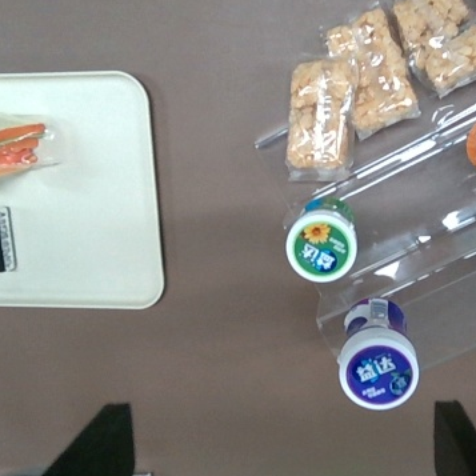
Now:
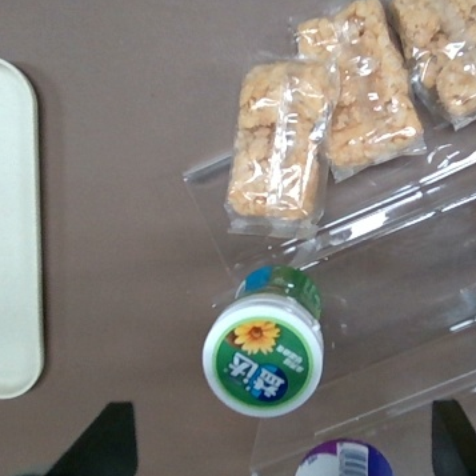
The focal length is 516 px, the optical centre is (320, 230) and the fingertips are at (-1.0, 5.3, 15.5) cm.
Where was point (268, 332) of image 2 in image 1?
[323, 230]
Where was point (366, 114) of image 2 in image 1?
[377, 92]
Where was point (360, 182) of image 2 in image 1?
[377, 139]
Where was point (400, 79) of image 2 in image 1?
[400, 66]
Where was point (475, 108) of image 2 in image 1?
[452, 82]
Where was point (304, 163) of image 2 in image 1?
[337, 129]
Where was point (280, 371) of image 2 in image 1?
[332, 253]
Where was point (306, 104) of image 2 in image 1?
[336, 89]
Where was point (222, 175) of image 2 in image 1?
[281, 141]
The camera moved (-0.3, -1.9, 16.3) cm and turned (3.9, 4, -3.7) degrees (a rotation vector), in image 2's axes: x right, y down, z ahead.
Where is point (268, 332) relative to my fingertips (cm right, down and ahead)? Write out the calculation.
Same point in image 1: (323, 230)
Lens distortion: small
Corrected for the turn = (323, 230) rotated by (-3.9, -4, 3.7) degrees = (286, 264)
Shift in y = 264 - 332 = -68 px
Pixels from centre = 264 - 230 = 34 px
Depth = (focal length × move down - pixels from centre × move ahead) / shift = (516 × (-1.9) - 34 × 16.3) / (-68) = (-980.4 - 554.2) / (-68) = -1534.6 / (-68) = 22.6 cm
Right of the camera = (x - centre x) × depth / focal length = (268 - 320) × 22.6 / 516 = -2.3 cm
Down from the camera = (y - centre y) × depth / focal length = (332 - 230) × 22.6 / 516 = 4.5 cm
From the fingertips = (right, down, depth) - fingertips = (-2.3, 4.5, 22.6) - (-1.0, 5.3, 15.5) = (-1.3, -0.8, 7.1) cm
Between the fingers? no
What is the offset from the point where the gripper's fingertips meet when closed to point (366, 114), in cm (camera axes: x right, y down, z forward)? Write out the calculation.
Same point in image 1: (377, 92)
Lens distortion: small
Corrected for the turn = (377, 92) rotated by (-3.9, -4, 3.7) degrees = (348, 132)
Shift in x = 348 - 366 = -18 px
Pixels from centre = 348 - 320 = 28 px
Depth = (focal length × move right - pixels from centre × move ahead) / shift = (516 × (-0.3) - 28 × 16.3) / (-18) = (-154.8 - 456.4) / (-18) = -611.2 / (-18) = 34.0 cm
Right of the camera = (x - centre x) × depth / focal length = (366 - 320) × 34.0 / 516 = 3.0 cm
Down from the camera = (y - centre y) × depth / focal length = (114 - 230) × 34.0 / 516 = -7.6 cm
From the fingertips = (right, down, depth) - fingertips = (3.0, -7.6, 34.0) - (-1.0, 5.3, 15.5) = (4.0, -12.9, 18.5) cm
Between the fingers? no
